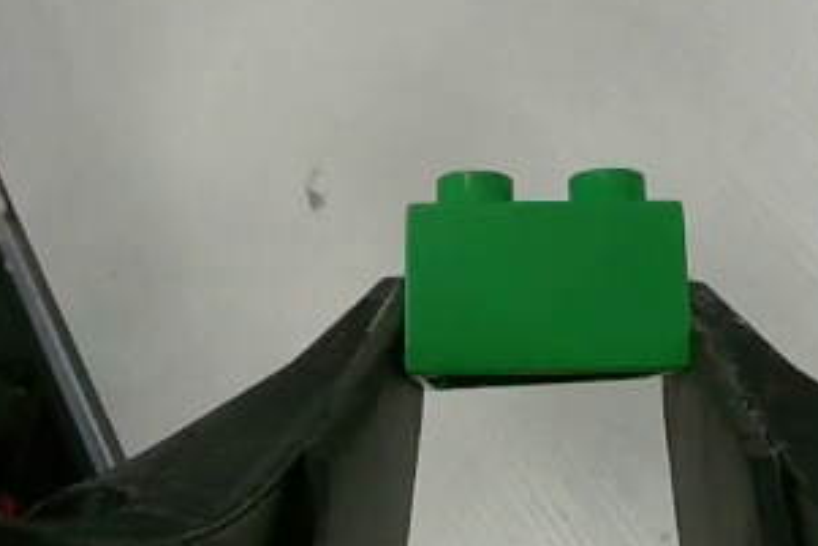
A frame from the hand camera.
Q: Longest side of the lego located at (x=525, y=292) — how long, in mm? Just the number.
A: 32
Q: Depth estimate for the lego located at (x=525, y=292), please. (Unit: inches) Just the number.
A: 4.7
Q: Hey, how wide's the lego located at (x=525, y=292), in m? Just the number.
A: 0.020
